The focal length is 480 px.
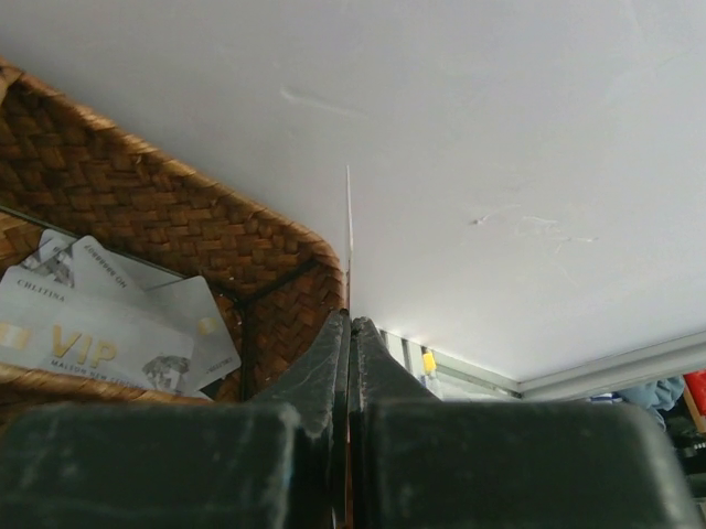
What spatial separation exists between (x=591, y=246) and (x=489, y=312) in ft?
0.34

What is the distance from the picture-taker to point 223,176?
8.80 inches

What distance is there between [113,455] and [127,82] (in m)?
0.18

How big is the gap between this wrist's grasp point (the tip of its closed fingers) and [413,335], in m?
0.28

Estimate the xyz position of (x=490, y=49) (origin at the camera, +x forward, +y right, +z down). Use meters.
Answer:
(0.178, 0.052, -0.081)

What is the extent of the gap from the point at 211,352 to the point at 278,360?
1.43 inches

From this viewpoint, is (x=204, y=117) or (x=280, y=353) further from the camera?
(x=280, y=353)

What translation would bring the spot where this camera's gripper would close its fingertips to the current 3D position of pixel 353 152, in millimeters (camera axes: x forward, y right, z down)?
(70, 1, -71)

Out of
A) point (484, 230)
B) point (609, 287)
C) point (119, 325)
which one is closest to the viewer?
point (119, 325)

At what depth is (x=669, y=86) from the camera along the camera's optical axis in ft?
0.66

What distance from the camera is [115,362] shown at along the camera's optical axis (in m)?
0.21

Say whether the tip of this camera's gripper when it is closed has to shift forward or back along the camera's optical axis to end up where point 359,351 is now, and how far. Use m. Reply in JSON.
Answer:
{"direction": "back", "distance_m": 0.040}

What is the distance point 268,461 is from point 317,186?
0.21 meters

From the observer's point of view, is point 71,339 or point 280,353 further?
point 280,353

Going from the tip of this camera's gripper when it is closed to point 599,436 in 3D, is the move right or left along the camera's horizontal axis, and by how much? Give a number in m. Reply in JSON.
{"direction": "right", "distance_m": 0.018}

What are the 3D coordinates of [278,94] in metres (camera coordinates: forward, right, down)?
(0.188, -0.029, -0.067)

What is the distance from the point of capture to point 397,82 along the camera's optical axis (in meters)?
0.19

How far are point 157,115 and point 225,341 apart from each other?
0.12m

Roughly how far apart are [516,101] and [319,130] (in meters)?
0.09

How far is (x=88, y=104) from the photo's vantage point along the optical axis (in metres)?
0.18

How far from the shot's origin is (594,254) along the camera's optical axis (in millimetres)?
320

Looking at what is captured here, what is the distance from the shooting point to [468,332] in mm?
423

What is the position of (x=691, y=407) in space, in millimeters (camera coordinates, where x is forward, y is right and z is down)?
(1915, 1393, 588)

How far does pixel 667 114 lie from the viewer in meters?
0.21

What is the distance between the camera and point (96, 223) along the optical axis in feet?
0.70

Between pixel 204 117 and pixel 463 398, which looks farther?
pixel 463 398

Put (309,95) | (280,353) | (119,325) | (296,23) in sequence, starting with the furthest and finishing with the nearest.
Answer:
(280,353)
(119,325)
(309,95)
(296,23)
